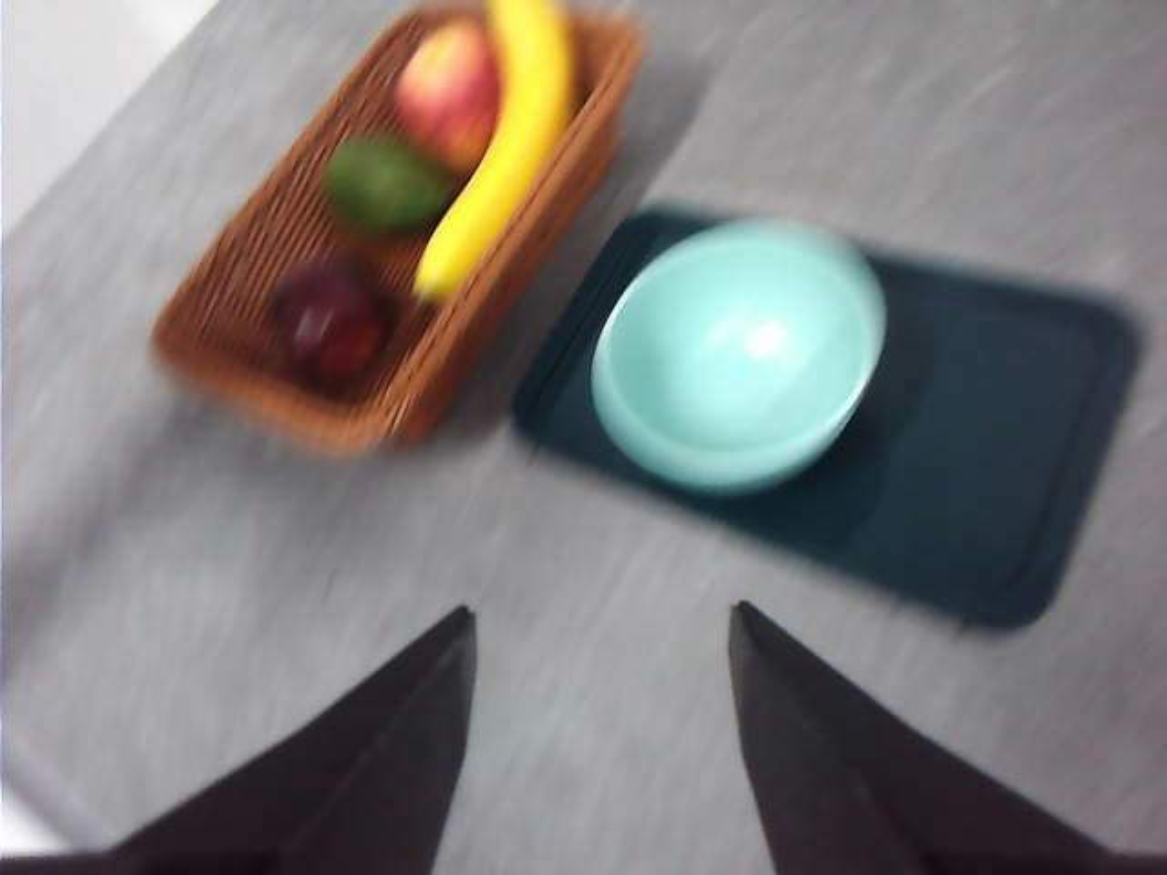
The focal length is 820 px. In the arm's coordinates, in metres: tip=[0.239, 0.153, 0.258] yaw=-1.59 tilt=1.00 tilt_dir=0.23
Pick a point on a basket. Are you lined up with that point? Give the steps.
Basket: pixel (236, 372)
Spot straight below the gripper: (814, 844)
Offset right in the picture ~ -0.273 m
Offset up in the picture ~ 0.235 m
Picture right, in the arm's axes = (cos(yaw), sin(yaw)) = (cos(-1.59), sin(-1.59)) = (-0.019, -1.000)
Picture up, in the arm's axes = (-sin(yaw), cos(yaw)) = (1.000, -0.019)
Move = offset right * picture right + offset up * picture up = -0.273 * (-0.019, -1.000) + 0.235 * (1.000, -0.019) = (0.240, 0.269) m
New position = tip + move = (0.239, 0.153) + (0.240, 0.269) = (0.479, 0.422) m
Distance to move = sqrt(0.240**2 + 0.269**2) = 0.361 m
Lined up (within 0.02 m)? 0.361 >= 0.02, so no
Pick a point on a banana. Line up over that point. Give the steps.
Banana: pixel (496, 154)
Spot straight below the gripper: (814, 844)
Offset right in the picture ~ -0.118 m
Offset up in the picture ~ 0.342 m
Picture right, in the arm's axes = (cos(yaw), sin(yaw)) = (cos(-1.59), sin(-1.59)) = (-0.019, -1.000)
Picture up, in the arm's axes = (-sin(yaw), cos(yaw)) = (1.000, -0.019)
Move = offset right * picture right + offset up * picture up = -0.118 * (-0.019, -1.000) + 0.342 * (1.000, -0.019) = (0.344, 0.112) m
New position = tip + move = (0.239, 0.153) + (0.344, 0.112) = (0.583, 0.265) m
Distance to move = sqrt(0.344**2 + 0.112**2) = 0.362 m
Already lined up (within 0.02 m)? 0.362 >= 0.02, so no
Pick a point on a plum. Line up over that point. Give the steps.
Plum: pixel (334, 314)
Spot straight below the gripper: (814, 844)
Offset right in the picture ~ -0.209 m
Offset up in the picture ~ 0.253 m
Picture right, in the arm's axes = (cos(yaw), sin(yaw)) = (cos(-1.59), sin(-1.59)) = (-0.019, -1.000)
Picture up, in the arm's axes = (-sin(yaw), cos(yaw)) = (1.000, -0.019)
Move = offset right * picture right + offset up * picture up = -0.209 * (-0.019, -1.000) + 0.253 * (1.000, -0.019) = (0.257, 0.204) m
New position = tip + move = (0.239, 0.153) + (0.257, 0.204) = (0.496, 0.357) m
Distance to move = sqrt(0.257**2 + 0.204**2) = 0.328 m
Already lined up (within 0.02 m)? 0.328 >= 0.02, so no
